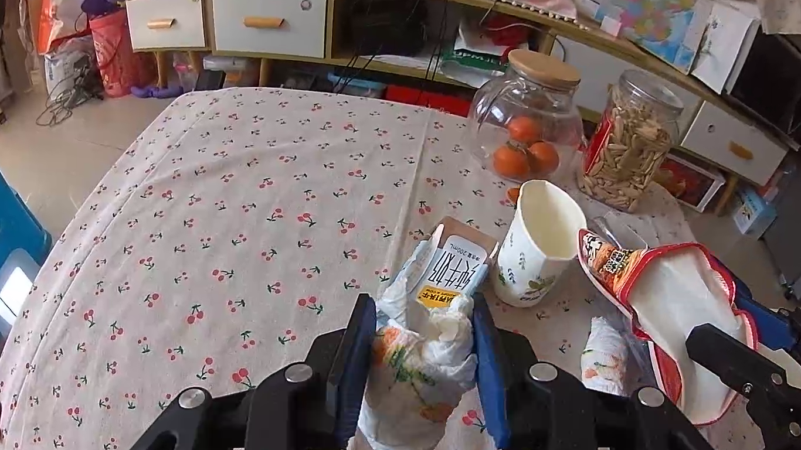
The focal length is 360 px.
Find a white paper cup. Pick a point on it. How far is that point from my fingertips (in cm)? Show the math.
Where the fingertips would meet: at (420, 310), depth: about 13.1 cm
White paper cup: at (538, 251), depth: about 21.7 cm
Ahead = object depth - fingertip depth = 21.7 - 13.1 = 8.6 cm
Right of the fingertips: about 7.3 cm
Down from the fingertips: about -1.3 cm
Distance = sqrt(ahead^2 + right^2 + down^2) = sqrt(8.6^2 + 7.3^2 + (-1.3)^2) = 11.4 cm
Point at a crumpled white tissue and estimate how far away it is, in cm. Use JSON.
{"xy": [420, 380], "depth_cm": 9.2}
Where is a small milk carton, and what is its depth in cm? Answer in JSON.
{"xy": [452, 269], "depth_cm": 26.8}
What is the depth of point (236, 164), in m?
0.35
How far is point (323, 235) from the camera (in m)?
0.30
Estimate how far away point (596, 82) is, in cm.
80.4
